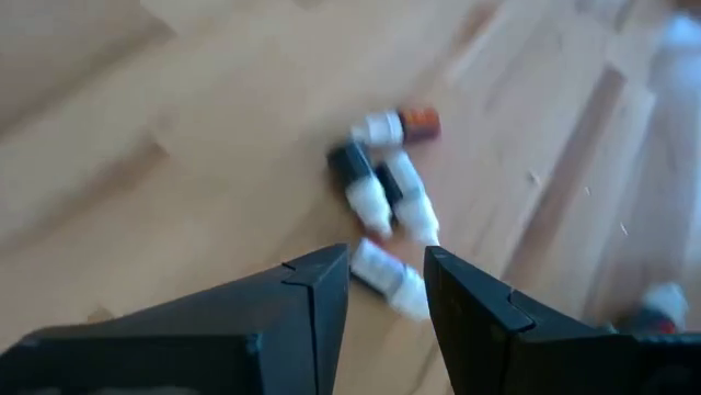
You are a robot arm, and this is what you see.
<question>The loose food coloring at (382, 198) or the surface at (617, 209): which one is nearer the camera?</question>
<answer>the loose food coloring at (382, 198)</answer>
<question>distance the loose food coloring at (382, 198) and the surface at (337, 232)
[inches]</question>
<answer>1 in</answer>
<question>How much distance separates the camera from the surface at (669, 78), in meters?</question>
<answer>0.28 m</answer>
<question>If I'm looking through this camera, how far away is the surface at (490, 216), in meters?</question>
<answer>0.19 m</answer>
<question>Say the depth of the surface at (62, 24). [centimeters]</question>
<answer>19 cm</answer>
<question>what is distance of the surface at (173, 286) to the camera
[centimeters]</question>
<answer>14 cm</answer>
